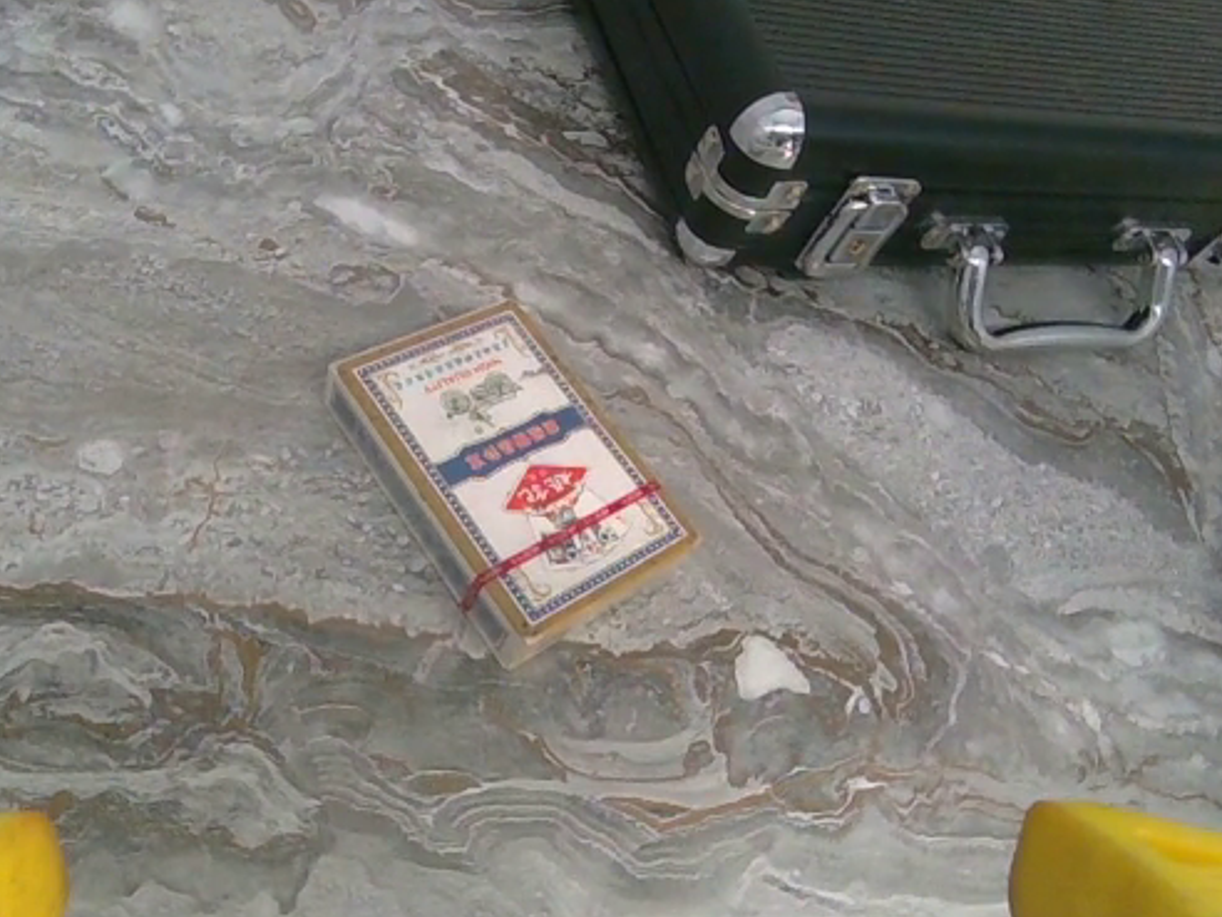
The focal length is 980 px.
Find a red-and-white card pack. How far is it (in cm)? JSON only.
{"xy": [512, 475], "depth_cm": 24.7}
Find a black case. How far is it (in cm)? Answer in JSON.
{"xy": [954, 48], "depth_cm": 32.6}
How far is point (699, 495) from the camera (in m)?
0.28
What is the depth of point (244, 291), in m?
0.28
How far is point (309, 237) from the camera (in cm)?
29.3
